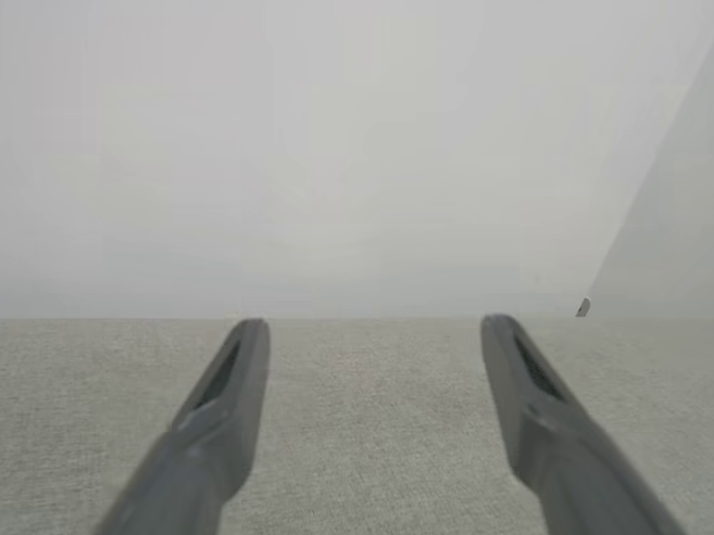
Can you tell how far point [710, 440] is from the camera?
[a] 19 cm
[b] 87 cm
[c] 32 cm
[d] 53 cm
[c]
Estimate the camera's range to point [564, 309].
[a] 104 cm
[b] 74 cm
[b]
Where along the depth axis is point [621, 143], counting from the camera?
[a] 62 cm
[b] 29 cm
[a]
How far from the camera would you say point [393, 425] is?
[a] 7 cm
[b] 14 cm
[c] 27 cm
[c]
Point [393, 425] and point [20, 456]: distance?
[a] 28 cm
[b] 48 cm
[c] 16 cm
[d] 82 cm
[c]
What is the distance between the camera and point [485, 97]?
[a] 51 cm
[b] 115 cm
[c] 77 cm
[a]
